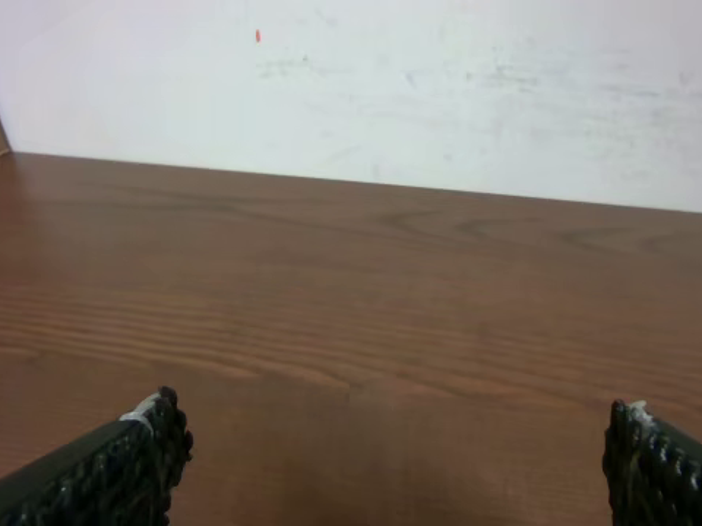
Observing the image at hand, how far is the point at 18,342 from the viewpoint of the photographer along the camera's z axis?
36.5 cm

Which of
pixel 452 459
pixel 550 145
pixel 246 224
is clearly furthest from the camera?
pixel 550 145

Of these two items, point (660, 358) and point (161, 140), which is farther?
point (161, 140)

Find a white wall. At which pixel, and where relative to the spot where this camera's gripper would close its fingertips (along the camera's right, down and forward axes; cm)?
(440, 88), offset (9.7, -23.8, 45.3)

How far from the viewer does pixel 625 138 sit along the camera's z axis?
1.770 feet

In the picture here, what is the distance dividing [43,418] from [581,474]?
0.32 meters

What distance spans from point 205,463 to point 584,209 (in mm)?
505

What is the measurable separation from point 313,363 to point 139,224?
0.933ft

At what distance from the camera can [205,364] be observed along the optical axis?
0.34 metres

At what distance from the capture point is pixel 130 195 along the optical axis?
58.0 cm

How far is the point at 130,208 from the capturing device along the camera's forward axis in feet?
1.81

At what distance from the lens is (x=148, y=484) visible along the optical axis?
0.09 metres

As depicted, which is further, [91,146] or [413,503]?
[91,146]

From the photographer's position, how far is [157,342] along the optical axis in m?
0.36

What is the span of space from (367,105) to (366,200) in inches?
4.52

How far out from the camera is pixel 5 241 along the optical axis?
1.596 feet

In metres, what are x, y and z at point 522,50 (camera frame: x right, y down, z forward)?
(0.192, -0.238, 0.512)

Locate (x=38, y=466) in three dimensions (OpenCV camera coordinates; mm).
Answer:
(-44, 29, 72)
